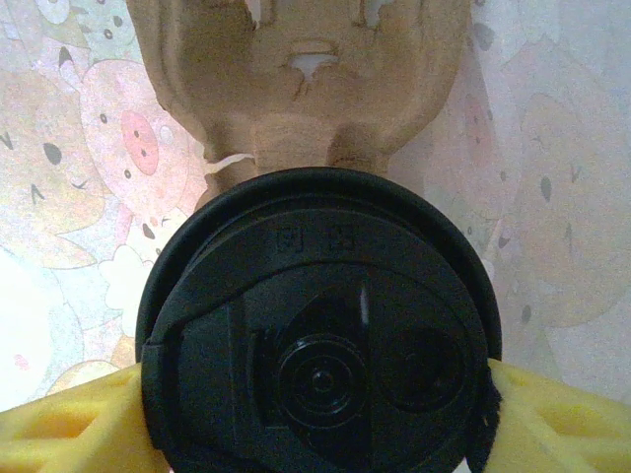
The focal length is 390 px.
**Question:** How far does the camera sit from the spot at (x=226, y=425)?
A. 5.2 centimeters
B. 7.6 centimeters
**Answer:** B

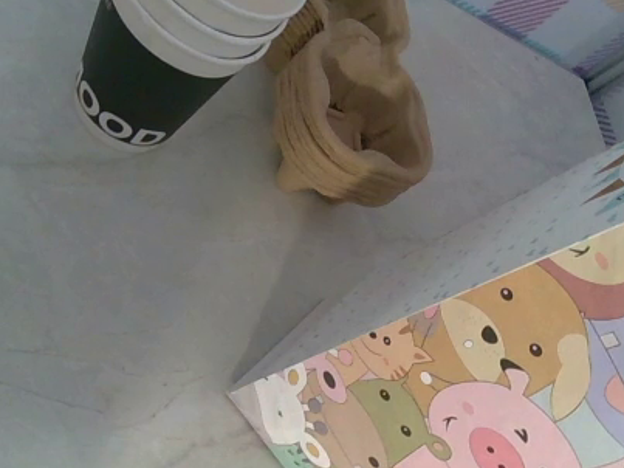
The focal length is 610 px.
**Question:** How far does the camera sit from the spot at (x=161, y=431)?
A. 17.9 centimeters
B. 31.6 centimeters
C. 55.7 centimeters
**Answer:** B

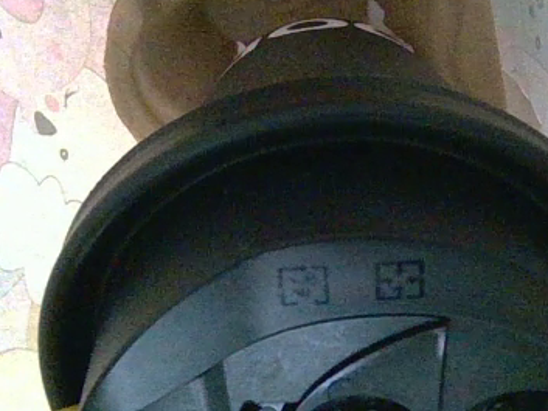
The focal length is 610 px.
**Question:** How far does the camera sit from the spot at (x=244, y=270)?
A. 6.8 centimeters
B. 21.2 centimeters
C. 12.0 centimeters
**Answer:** A

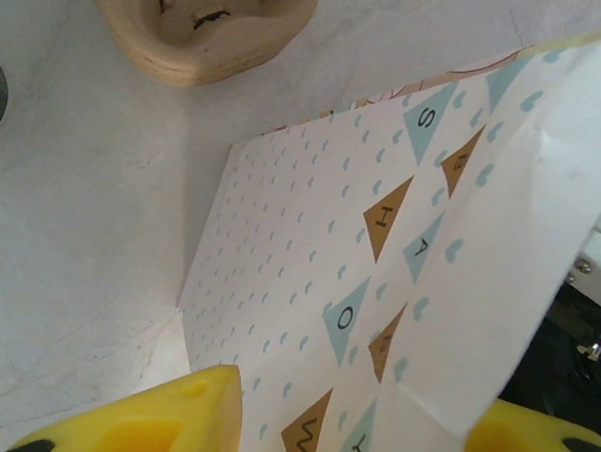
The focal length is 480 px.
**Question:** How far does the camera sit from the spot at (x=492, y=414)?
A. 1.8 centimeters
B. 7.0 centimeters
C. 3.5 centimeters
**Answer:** B

